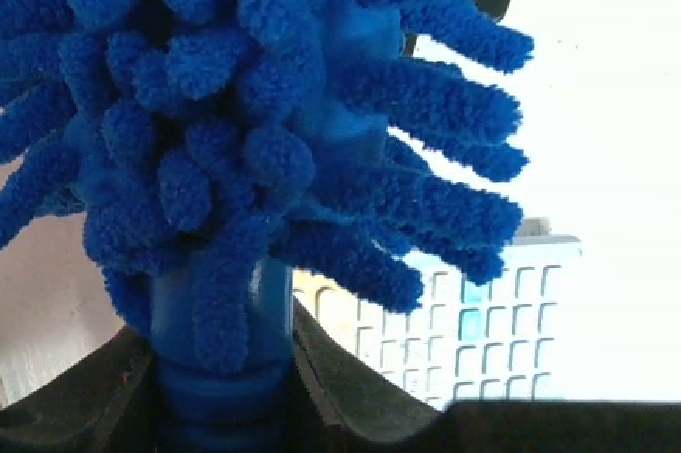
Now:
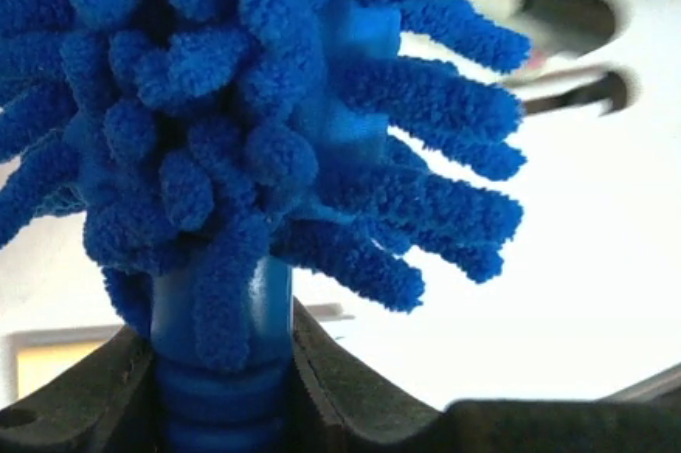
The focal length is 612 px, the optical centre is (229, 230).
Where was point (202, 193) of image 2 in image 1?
moved
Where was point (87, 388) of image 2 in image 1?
on the gripper
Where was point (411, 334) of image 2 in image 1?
[640, 264]
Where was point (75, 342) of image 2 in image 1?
hidden
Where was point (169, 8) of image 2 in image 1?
moved
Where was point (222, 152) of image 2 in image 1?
moved
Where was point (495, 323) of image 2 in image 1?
out of view
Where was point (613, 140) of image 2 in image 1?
out of view
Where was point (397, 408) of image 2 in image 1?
on the gripper
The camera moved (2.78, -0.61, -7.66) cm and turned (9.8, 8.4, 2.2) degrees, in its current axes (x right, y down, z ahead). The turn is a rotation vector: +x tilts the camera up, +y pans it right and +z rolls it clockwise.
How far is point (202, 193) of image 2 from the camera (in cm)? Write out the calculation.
Same point in image 1: it moved, so can't triangulate
Depth: about 8.3 cm
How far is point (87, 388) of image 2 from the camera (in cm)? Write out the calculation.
Same point in image 1: it moves with the camera, so can't triangulate
Depth: about 8.7 cm
